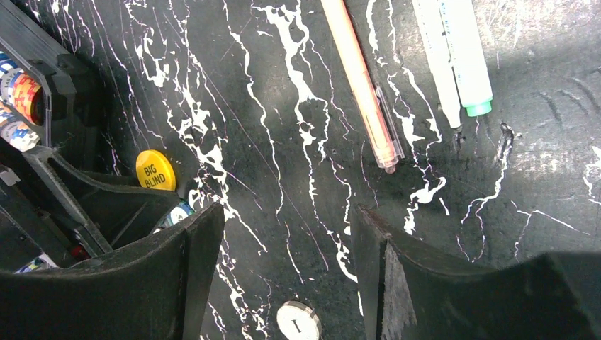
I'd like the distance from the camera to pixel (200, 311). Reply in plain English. Depth: 116 mm.
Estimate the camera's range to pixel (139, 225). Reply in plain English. That's 248 mm.
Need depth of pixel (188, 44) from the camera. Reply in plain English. Close to 230 mm.
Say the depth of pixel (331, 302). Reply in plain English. 236 mm, roughly.
